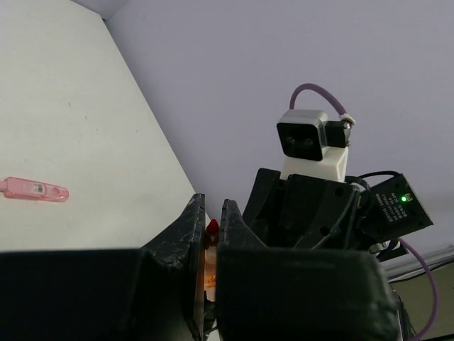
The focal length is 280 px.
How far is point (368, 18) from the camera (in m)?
0.634
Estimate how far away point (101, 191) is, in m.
0.490
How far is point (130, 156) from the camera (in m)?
0.612
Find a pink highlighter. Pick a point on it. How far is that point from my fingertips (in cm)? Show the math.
Where the fingertips would meet: pixel (215, 204), depth ~ 14.9 cm
Pink highlighter: pixel (15, 187), depth ~ 35.0 cm
Ahead = object depth - fingertip depth = 35.0 - 14.9 = 20.1 cm
Right of the fingertips ~ -26.3 cm
Down from the fingertips ~ 0.2 cm
Straight-line distance = sqrt(ahead**2 + right**2 + down**2) = sqrt(20.1**2 + (-26.3)**2 + 0.2**2) = 33.1 cm
